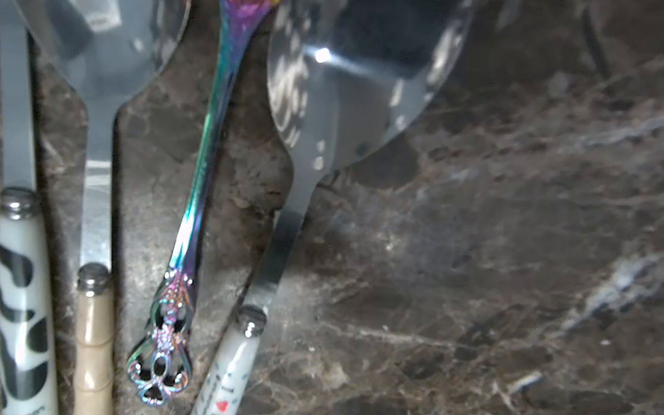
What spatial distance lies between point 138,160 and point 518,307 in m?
0.115

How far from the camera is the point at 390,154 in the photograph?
102 millimetres

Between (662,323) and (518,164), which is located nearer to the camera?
(518,164)

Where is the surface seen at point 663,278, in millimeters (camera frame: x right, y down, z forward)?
(92, 19, 130)

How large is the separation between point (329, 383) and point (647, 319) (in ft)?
0.317

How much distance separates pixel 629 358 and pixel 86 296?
165 mm

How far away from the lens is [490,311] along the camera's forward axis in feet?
0.414

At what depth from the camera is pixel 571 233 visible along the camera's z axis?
0.120 metres

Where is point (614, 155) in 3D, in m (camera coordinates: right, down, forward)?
(0.068, -0.012, 0.112)

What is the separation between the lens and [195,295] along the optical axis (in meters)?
0.108

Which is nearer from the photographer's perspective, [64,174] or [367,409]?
[64,174]

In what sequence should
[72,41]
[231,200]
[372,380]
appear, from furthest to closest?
[372,380] → [231,200] → [72,41]

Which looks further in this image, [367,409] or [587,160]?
[367,409]

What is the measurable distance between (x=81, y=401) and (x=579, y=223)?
0.148 m

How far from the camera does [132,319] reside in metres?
0.107

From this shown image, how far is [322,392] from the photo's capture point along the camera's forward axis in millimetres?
130

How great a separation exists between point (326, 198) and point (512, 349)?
0.078 meters

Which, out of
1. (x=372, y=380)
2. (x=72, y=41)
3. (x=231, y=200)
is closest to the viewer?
(x=72, y=41)

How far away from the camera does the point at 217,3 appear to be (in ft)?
0.269

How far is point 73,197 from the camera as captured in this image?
0.091 m

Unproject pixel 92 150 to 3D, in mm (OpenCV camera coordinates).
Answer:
(-58, -13, 84)

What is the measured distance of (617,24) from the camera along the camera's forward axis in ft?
0.327
